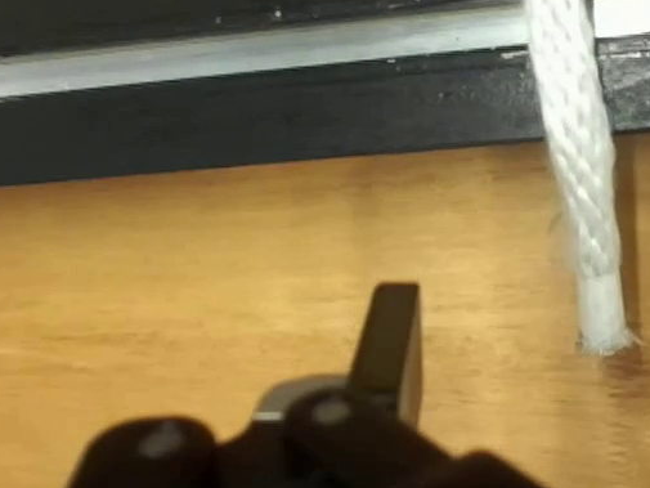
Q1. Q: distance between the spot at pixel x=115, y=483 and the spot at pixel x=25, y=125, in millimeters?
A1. Roughly 231 mm

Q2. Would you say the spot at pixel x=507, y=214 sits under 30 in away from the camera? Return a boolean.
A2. True

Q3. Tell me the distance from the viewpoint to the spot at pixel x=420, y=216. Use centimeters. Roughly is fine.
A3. Roughly 33 cm

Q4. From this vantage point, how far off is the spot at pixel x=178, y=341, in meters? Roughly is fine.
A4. Roughly 0.36 m

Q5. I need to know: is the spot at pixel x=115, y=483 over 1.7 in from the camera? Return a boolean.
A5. True

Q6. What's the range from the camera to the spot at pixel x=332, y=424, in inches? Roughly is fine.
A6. Roughly 4 in

